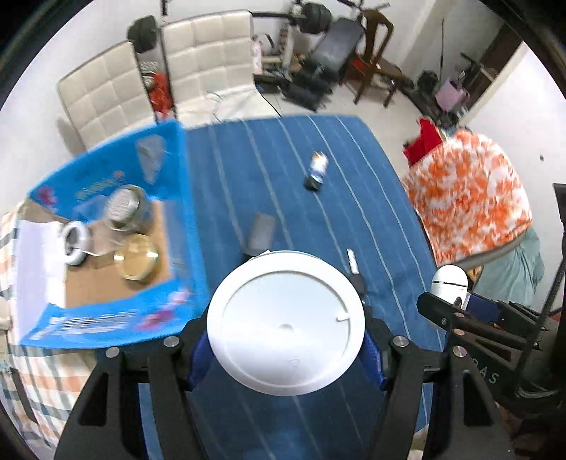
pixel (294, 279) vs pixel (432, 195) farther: Pixel (432, 195).
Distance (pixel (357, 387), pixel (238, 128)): 48.8 centimetres.
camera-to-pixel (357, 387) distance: 25.6 centimetres.
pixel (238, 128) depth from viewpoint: 37.2 centimetres.
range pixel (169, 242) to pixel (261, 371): 25.8 centimetres.
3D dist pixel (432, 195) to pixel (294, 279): 78.3 centimetres.
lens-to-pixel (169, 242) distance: 28.0 centimetres.
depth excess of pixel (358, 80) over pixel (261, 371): 173.8 centimetres.
